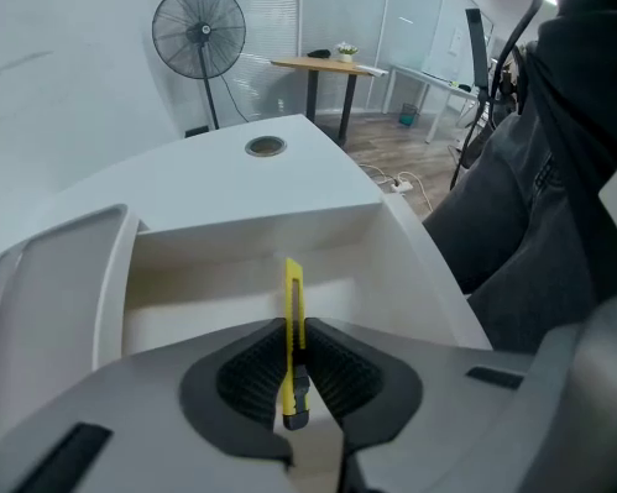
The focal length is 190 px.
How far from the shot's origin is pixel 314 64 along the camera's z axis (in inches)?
38.95

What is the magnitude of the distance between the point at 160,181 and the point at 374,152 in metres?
1.97

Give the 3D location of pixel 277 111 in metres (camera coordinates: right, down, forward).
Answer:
(-0.363, -1.647, 1.916)

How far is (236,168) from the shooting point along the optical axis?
25.7 centimetres

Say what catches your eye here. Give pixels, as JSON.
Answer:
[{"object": "yellow utility knife", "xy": [291, 288]}, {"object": "box", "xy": [255, 236]}]

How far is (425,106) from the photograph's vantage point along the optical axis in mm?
2557

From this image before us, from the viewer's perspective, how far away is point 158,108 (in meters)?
0.89

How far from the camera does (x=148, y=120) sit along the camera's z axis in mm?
739

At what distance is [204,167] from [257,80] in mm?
2149

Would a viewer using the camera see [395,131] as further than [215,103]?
Yes

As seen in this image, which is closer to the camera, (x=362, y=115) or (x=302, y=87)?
(x=302, y=87)

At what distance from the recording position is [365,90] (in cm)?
207.5

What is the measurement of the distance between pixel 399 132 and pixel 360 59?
1117 mm

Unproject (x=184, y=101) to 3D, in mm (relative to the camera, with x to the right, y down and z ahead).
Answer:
(-1281, -1491, 1360)

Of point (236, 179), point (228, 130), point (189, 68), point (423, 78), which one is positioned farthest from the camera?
point (423, 78)

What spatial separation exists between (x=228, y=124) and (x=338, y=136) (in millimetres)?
1290

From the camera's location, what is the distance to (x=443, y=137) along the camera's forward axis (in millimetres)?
2191

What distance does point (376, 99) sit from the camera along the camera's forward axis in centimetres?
224.3
